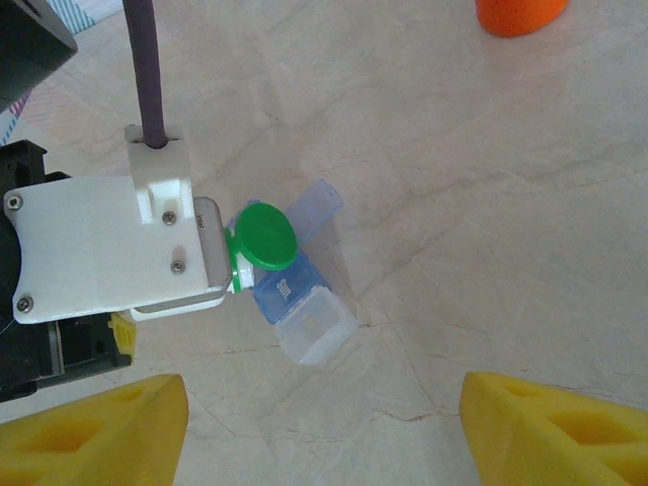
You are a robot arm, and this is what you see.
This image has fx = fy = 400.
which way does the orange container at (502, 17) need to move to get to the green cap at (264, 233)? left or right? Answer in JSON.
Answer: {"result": "left"}
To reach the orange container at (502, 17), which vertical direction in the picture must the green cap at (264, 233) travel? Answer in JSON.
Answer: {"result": "up"}
